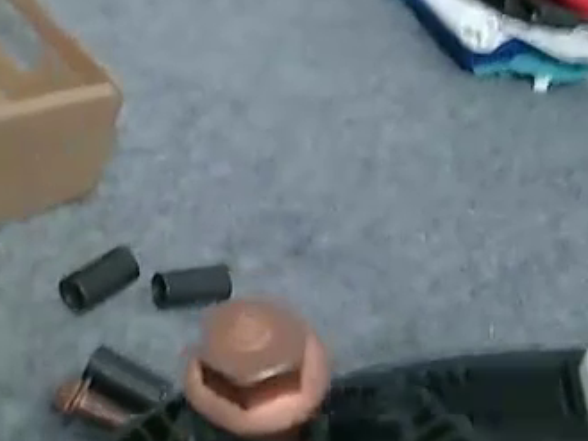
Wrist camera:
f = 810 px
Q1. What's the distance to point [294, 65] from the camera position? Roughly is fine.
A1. 577 mm

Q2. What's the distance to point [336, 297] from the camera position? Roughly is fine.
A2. 421 mm

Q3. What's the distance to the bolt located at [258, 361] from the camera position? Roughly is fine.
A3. 107 mm

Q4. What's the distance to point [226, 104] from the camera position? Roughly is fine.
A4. 509 mm

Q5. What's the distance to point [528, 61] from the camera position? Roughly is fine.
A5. 689 mm

